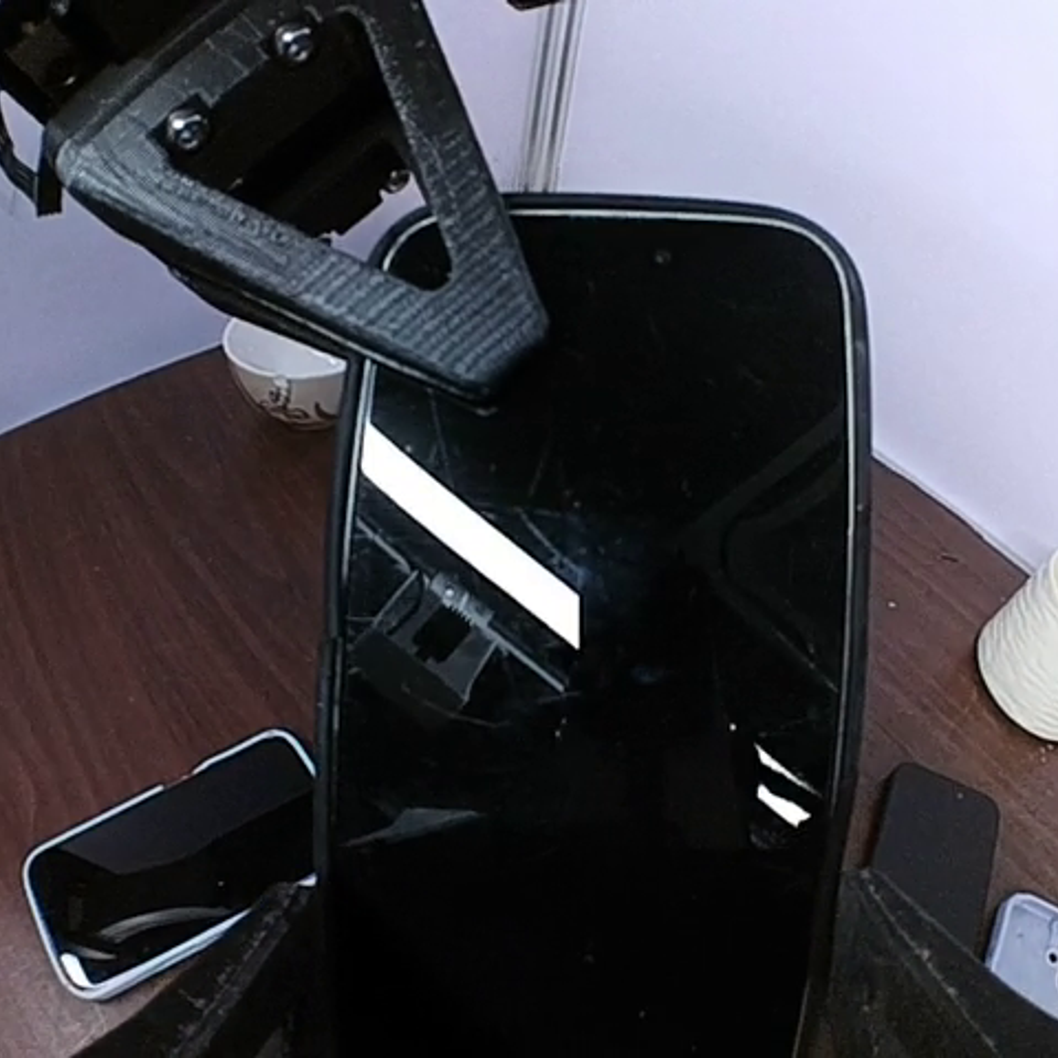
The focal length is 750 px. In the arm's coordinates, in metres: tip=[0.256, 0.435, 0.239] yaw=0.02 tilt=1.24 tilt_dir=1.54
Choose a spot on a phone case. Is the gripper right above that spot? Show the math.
Phone case: at (106, 990)
Where the gripper would land: (583, 924)
Error right in the picture ≈ -0.165 m
Error up in the picture ≈ 0.004 m
Picture right, in the arm's axes = (cos(yaw), sin(yaw)) = (cos(0.02), sin(0.02)) = (1.000, 0.020)
Picture up, in the arm's axes = (-sin(yaw), cos(yaw)) = (-0.020, 1.000)
Move = error right × picture right + error up × picture up = -0.165 × (1.000, 0.020) + 0.004 × (-0.020, 1.000) = (-0.165, 0.001) m
Goal = tip + move = (0.256, 0.435) + (-0.165, 0.001) = (0.091, 0.436) m
Distance to move = √((-0.165)² + 0.001²) = 0.165 m
Lined up (within 0.02 m)? 0.165 ≥ 0.02, so no
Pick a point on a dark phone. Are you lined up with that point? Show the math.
Dark phone: at (940, 827)
Where the gripper would land: (583, 924)
Error right in the picture ≈ 0.221 m
Error up in the picture ≈ 0.110 m
Picture right, in the arm's axes = (cos(yaw), sin(yaw)) = (cos(0.02), sin(0.02)) = (1.000, 0.020)
Picture up, in the arm's axes = (-sin(yaw), cos(yaw)) = (-0.020, 1.000)
Move = error right × picture right + error up × picture up = 0.221 × (1.000, 0.020) + 0.110 × (-0.020, 1.000) = (0.219, 0.114) m
Goal = tip + move = (0.256, 0.435) + (0.219, 0.114) = (0.475, 0.549) m
Distance to move = √(0.219² + 0.114²) = 0.247 m
Lined up (within 0.02 m)? 0.247 ≥ 0.02, so no
